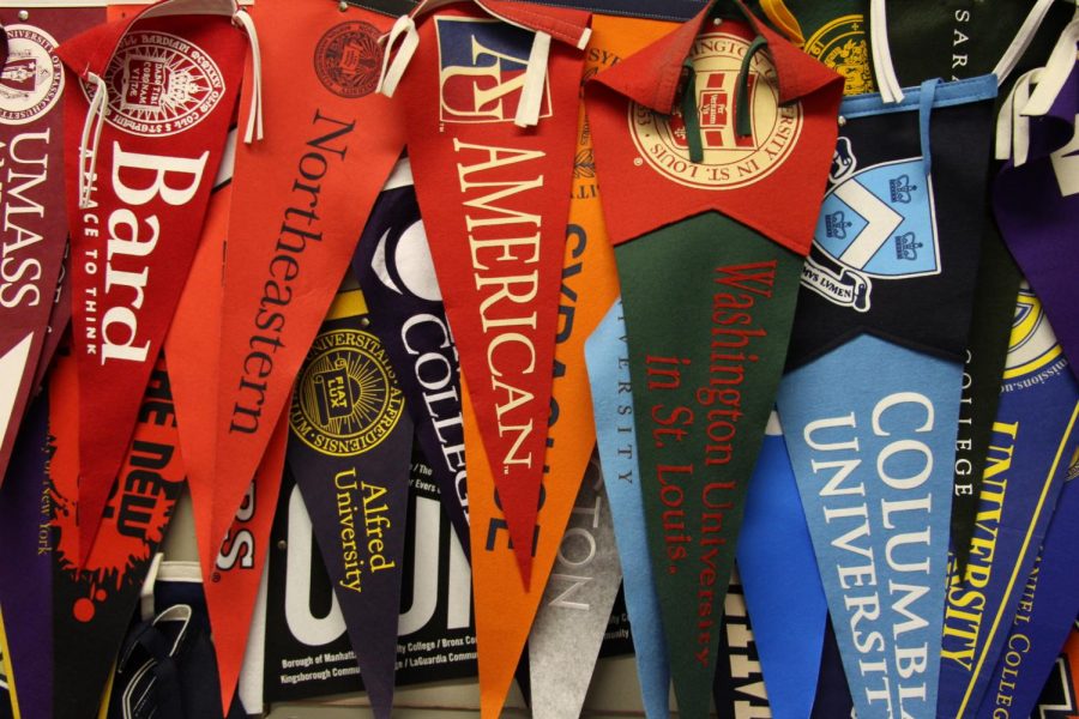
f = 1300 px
The image puts the hanging string seen at 92,142 at a depth of 5 feet.
In the real world, the longest dimension of the red pennant seen at 137,210 is about 2 feet.
